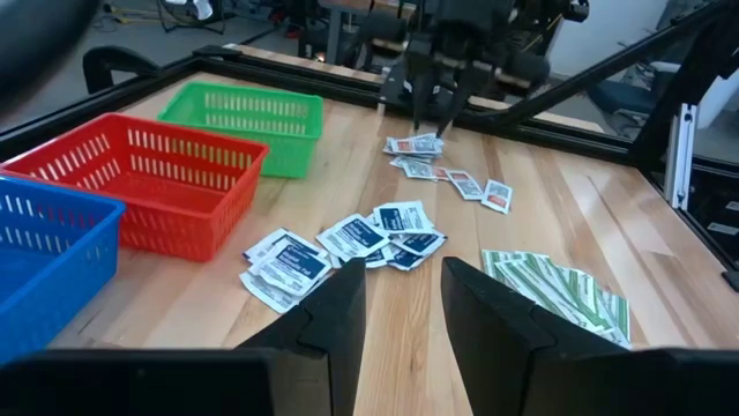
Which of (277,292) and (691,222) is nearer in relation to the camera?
(277,292)

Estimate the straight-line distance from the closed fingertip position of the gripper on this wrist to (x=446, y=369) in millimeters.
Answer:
168

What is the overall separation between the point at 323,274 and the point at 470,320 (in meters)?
0.222

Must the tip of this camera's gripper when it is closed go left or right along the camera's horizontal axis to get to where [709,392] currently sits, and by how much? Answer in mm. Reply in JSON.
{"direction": "right", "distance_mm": 23}

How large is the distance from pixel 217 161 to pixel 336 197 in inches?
4.67

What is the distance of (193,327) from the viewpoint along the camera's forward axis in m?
0.242

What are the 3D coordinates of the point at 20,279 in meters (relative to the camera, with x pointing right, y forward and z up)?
(-0.235, 0.247, -0.045)

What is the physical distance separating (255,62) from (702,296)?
0.694 m

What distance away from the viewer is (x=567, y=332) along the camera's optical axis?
64mm

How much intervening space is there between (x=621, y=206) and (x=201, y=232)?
48.9 centimetres

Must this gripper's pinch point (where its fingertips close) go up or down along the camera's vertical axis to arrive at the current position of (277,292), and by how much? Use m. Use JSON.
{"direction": "down", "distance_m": 0.041}

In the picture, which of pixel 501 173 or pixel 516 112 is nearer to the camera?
pixel 501 173

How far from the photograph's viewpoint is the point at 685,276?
1.229ft

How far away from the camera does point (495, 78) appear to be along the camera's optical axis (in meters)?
0.370

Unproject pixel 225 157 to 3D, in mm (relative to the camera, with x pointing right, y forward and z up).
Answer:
(-134, 341, 49)

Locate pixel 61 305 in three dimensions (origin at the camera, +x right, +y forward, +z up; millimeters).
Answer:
(-180, 215, -55)

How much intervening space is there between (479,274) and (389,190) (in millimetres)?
325

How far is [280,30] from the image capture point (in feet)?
12.723

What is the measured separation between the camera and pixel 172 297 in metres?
0.259

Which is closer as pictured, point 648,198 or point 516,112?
point 648,198

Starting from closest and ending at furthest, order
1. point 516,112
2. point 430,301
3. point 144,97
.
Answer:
1. point 430,301
2. point 144,97
3. point 516,112

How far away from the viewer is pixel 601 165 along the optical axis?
1.874 ft

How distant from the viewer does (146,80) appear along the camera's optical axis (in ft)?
1.653

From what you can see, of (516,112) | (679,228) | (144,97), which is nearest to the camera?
(679,228)

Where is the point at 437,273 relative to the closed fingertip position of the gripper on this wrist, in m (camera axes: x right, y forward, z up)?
(0.045, 0.211, -0.034)

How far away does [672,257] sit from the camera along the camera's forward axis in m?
0.400

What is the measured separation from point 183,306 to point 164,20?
4204 mm
